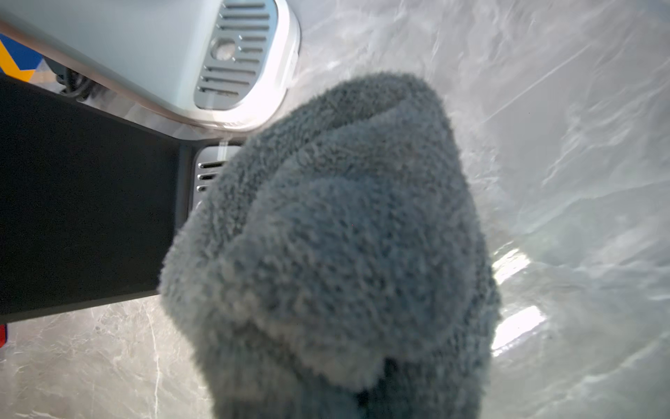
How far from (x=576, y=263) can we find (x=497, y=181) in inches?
2.13

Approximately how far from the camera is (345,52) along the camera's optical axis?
18.3 cm

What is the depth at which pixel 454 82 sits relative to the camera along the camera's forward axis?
15.4cm

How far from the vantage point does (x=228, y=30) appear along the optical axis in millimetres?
197

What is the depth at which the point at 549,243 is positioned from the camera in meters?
0.129

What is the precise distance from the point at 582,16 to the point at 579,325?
0.159 m

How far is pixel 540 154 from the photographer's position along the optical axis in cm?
13.4

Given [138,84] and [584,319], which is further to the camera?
[138,84]

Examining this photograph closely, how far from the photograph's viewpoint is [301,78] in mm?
193

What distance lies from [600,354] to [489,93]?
142mm

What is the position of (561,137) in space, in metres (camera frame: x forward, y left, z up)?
(0.132, -0.131, 0.036)

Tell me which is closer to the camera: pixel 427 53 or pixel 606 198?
pixel 606 198

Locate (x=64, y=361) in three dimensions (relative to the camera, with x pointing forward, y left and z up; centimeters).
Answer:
(26.7, 30.1, -16.6)

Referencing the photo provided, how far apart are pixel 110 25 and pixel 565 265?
30.6 centimetres

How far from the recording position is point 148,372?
22.2 cm

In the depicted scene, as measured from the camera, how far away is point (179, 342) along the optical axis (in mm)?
212

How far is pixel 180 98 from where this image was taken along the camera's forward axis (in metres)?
0.199

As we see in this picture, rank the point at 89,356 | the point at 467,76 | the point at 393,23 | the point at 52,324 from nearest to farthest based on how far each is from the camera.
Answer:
the point at 467,76 → the point at 393,23 → the point at 89,356 → the point at 52,324

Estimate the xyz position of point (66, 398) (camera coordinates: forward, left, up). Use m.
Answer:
(0.260, 0.292, -0.199)

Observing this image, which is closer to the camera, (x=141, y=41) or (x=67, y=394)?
(x=141, y=41)

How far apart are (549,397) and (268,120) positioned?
0.243 meters

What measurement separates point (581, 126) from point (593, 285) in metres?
0.080

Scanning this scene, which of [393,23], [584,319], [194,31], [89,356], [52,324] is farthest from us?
[52,324]
